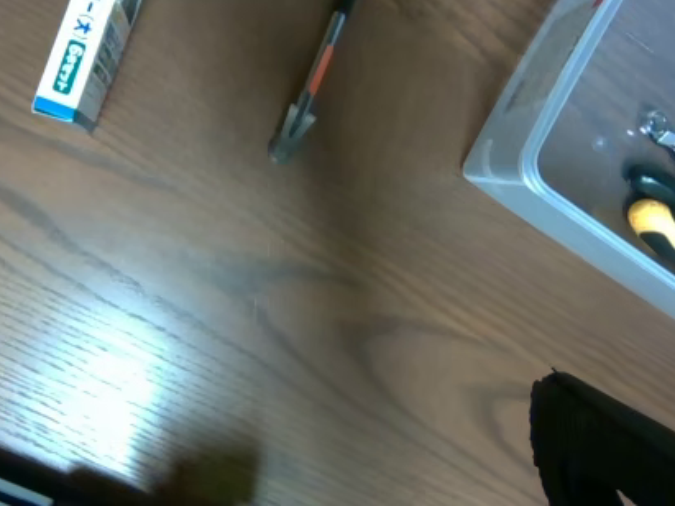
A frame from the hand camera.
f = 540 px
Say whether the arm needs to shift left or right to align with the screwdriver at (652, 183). Right.
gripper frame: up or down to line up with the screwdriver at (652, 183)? Down.
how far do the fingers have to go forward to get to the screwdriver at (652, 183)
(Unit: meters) 0.290 m.
